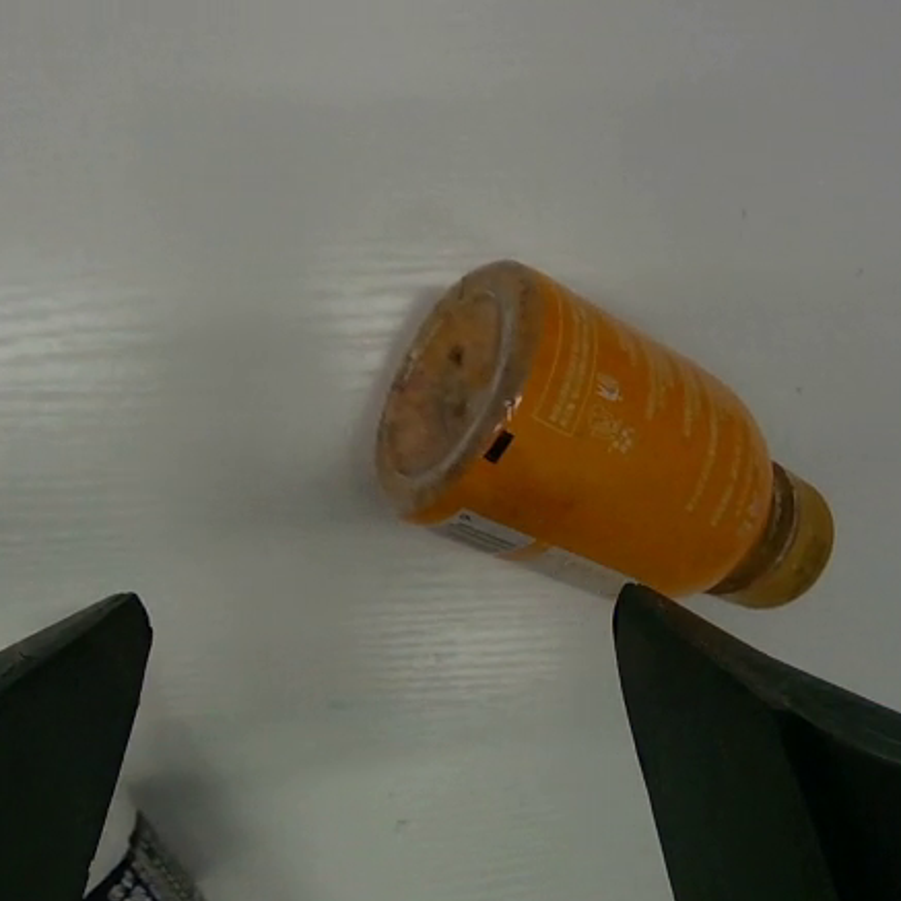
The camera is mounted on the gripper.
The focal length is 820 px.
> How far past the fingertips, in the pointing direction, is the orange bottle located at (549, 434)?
Estimated 1.5 inches.
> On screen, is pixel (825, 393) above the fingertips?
Yes.
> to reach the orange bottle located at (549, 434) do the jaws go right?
yes
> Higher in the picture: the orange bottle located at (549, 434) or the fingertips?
The orange bottle located at (549, 434) is higher in the picture.
